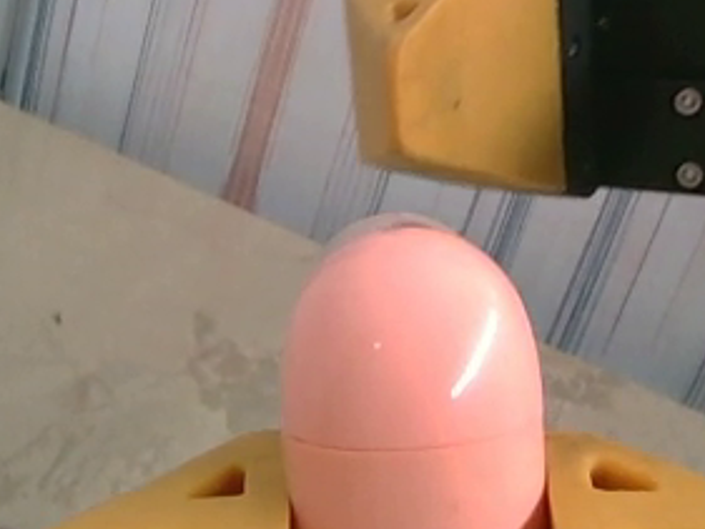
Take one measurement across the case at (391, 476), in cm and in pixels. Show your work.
Actual size ≈ 1.9 cm
Edge pixels: (290, 479), (546, 472)
Size in the image = √((546 − 290)² + (479 − 472)²) = 256 px
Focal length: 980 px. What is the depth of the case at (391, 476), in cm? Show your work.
Distance = focal length × actual size ÷ size in the image = 980 × 1.9 ÷ 256 = 7.3 cm
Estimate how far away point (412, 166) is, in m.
0.147
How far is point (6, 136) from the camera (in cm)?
75.6
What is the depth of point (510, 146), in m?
0.169
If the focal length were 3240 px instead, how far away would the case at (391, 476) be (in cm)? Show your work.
Distance = focal length × actual size ÷ size in the image = 3240 × 1.9 ÷ 256 = 24.0 cm
